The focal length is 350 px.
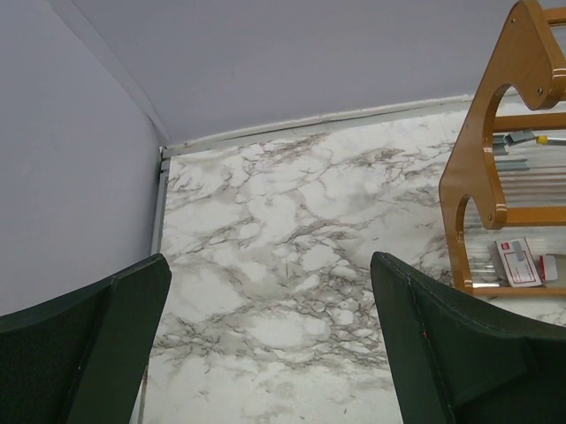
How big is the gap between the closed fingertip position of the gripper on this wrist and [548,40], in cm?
28.0

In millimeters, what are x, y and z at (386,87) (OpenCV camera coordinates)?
(182, -237, 629)

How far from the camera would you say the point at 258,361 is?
48.0 centimetres

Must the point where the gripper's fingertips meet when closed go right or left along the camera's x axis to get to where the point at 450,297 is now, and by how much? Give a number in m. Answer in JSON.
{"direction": "right", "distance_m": 0.051}

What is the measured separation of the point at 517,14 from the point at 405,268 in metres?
0.304

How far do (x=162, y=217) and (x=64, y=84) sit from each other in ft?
0.845

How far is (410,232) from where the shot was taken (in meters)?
0.532

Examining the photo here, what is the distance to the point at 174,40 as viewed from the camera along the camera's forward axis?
0.530m

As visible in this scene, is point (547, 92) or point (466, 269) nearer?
point (547, 92)

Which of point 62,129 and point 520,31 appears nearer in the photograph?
point 520,31

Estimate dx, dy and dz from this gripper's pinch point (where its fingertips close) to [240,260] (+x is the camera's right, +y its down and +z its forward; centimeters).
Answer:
(-6.7, 5.1, 40.8)

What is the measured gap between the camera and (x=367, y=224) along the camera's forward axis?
1.803 feet

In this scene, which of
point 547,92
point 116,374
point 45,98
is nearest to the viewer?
point 116,374

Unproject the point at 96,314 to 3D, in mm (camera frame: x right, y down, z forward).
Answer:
(-50, 26, 91)

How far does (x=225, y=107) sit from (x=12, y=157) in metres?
0.366

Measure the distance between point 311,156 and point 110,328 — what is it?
0.559 m

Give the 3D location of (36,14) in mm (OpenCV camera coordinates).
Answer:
(-307, -249, 423)

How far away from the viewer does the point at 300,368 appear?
18.38 inches

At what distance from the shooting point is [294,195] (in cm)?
59.7

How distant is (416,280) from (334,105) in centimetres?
60.2

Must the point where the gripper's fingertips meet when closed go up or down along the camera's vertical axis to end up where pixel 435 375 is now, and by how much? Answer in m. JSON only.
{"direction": "down", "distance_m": 0.022}

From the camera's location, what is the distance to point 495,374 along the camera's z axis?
6.3cm

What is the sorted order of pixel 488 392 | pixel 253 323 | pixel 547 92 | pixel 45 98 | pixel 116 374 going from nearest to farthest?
pixel 488 392, pixel 116 374, pixel 547 92, pixel 45 98, pixel 253 323

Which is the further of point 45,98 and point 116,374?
point 45,98

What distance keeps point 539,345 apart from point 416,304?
0.048 metres

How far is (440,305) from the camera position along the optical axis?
86 millimetres

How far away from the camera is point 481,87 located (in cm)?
37.1
